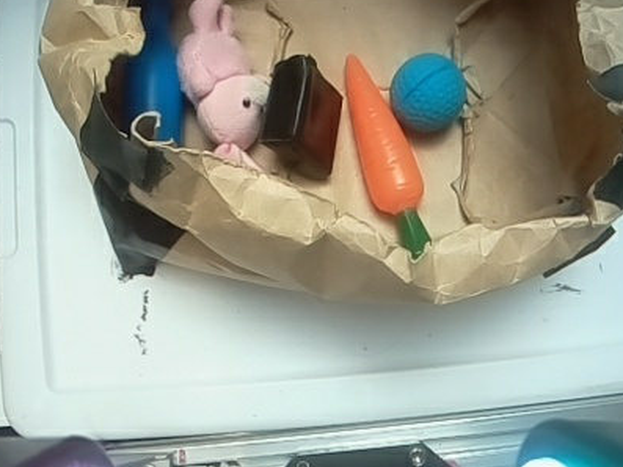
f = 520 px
Estimate the camera's range to the spot at (399, 46). Give it in inches.
12.5 in.

Please tell me the depth of the spot at (407, 181) as seen from the camera. Give it in inches.
Approximately 11.2 in.

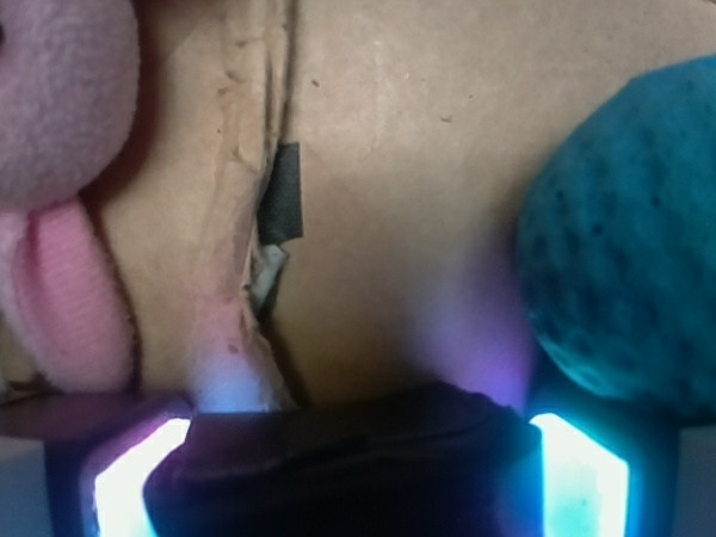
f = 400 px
Estimate the camera's range to the spot at (630, 31). Give it in inches.
1.9 in.

Please tell me the depth of the spot at (463, 118) as seen from the camera. Give it in inches.
Approximately 2.0 in.

